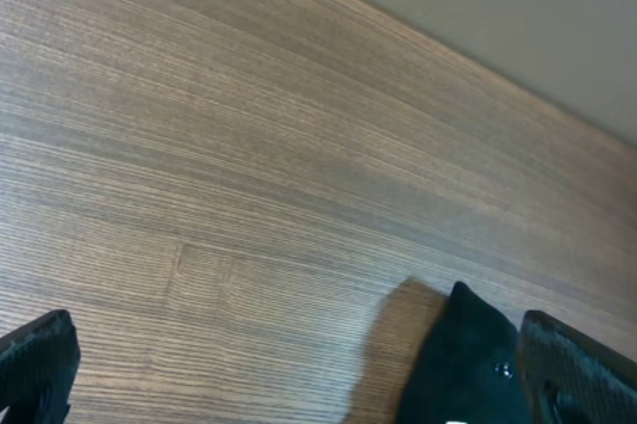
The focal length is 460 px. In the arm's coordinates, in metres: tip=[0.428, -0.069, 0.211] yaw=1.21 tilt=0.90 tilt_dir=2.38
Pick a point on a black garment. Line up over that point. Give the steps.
Black garment: at (463, 386)
Where the gripper would land: (140, 334)
Error right in the picture ≈ 0.259 m
Error up in the picture ≈ -0.037 m
Picture right, in the arm's axes = (cos(yaw), sin(yaw)) = (cos(1.21), sin(1.21)) = (0.353, 0.936)
Picture up, in the arm's axes = (-sin(yaw), cos(yaw)) = (-0.936, 0.353)
Move = error right * picture right + error up * picture up = 0.259 * (0.353, 0.936) + (-0.037) * (-0.936, 0.353) = (0.126, 0.229) m
Goal = tip + move = (0.428, -0.069) + (0.126, 0.229) = (0.554, 0.160) m
Distance to move = sqrt(0.126^2 + 0.229^2) = 0.261 m
Already lined up (within 0.02 m)? 0.261 >= 0.02, so no
